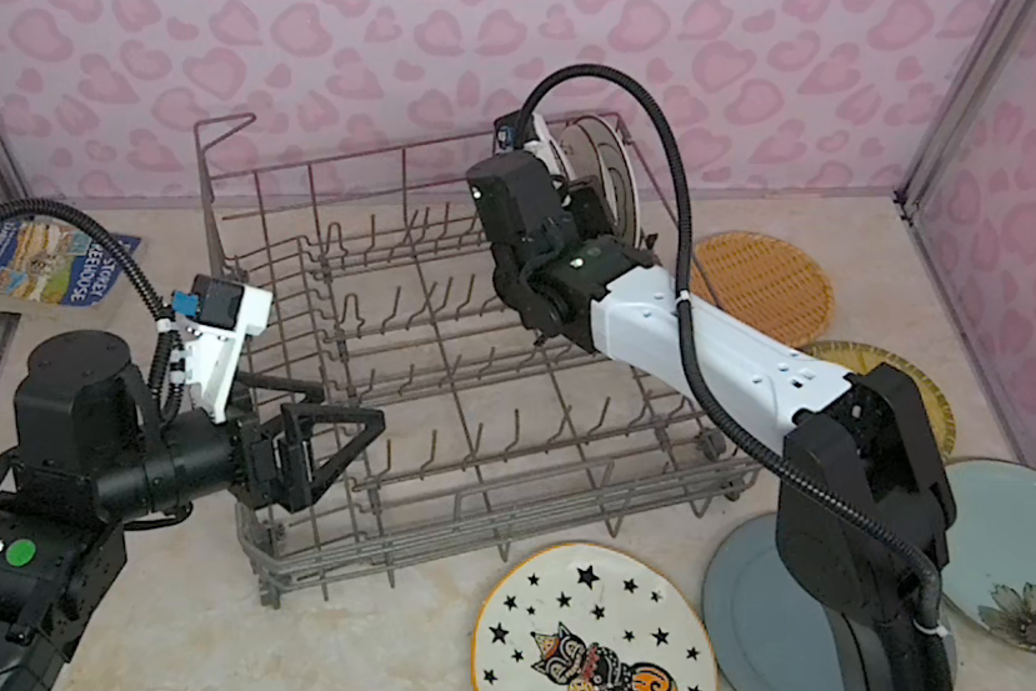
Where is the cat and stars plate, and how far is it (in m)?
(595, 677), 0.837 m
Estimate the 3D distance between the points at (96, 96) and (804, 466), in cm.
92.1
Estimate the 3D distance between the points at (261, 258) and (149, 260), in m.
0.164
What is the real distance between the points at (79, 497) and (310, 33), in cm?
67.9
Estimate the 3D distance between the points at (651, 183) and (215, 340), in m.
0.590
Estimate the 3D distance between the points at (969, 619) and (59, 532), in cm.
80.7
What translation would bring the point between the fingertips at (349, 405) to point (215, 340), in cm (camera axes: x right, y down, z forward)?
-8.2, -5.1, -6.5
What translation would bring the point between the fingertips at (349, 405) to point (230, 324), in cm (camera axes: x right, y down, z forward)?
-7.2, -6.2, -6.9
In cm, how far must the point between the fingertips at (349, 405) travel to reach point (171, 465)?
14.0
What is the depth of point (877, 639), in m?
0.575
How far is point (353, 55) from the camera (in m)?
1.101
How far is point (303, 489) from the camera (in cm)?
58.6
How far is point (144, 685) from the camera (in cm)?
84.6
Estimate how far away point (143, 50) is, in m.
1.086
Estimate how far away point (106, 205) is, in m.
1.243
